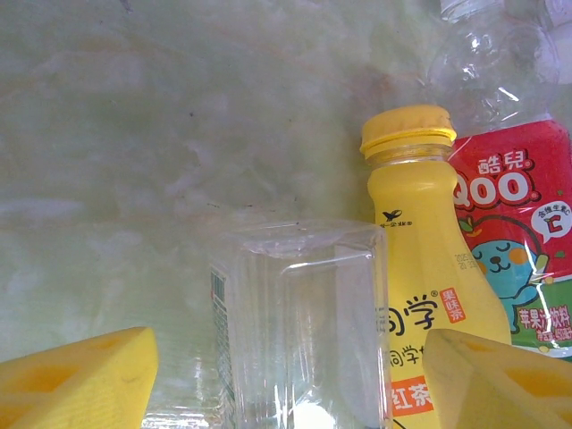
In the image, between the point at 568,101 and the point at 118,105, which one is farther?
the point at 568,101

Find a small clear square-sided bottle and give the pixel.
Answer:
(295, 313)

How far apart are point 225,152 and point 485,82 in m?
0.142

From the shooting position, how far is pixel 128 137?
0.461 ft

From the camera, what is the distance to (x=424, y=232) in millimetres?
150

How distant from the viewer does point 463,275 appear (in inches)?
5.63

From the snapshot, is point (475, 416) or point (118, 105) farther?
point (118, 105)

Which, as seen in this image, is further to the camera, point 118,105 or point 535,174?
point 535,174

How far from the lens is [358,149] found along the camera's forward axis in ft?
0.618

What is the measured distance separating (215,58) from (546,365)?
0.509 ft

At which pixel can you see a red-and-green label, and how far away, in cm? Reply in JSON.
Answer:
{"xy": [518, 241], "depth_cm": 17.1}

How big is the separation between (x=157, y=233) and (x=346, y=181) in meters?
0.097

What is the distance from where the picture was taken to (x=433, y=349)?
88 millimetres

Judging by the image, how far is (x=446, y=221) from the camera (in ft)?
0.501

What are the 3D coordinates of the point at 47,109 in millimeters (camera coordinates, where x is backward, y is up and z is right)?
(-129, 39, -88)

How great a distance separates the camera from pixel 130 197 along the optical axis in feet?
0.463

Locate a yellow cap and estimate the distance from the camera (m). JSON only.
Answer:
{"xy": [408, 123], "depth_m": 0.155}

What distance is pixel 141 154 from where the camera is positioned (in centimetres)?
14.3

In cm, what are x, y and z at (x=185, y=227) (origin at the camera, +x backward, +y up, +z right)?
(-15.0, -0.6, -4.3)

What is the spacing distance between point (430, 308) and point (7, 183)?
0.536 feet
